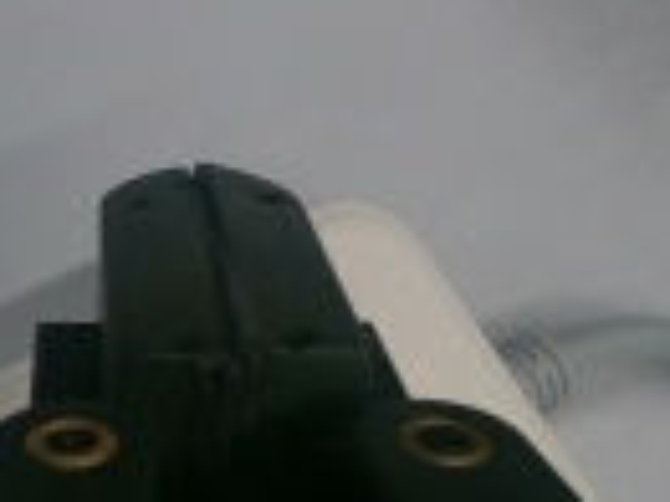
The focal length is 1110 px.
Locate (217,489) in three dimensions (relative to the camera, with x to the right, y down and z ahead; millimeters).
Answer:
(-9, 17, 82)

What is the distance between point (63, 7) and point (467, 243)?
82 mm

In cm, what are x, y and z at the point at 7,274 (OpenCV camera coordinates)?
(-4.9, 0.4, 16.2)

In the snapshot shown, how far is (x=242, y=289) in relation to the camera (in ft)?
0.288

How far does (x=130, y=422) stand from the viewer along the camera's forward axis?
0.245ft

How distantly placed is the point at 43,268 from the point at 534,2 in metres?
0.124

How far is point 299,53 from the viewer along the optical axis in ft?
0.674

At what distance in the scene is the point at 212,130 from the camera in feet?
0.622

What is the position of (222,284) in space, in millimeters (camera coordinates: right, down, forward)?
(-9, 3, 90)

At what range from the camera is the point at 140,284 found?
0.088 metres

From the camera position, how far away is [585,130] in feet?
0.757

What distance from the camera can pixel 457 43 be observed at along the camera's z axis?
22.5 centimetres

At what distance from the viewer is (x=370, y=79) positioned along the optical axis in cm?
21.1

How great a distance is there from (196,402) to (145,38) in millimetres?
122

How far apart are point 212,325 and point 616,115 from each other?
0.551 feet

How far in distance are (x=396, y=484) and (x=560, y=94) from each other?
171mm

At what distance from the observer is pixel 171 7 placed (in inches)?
7.70
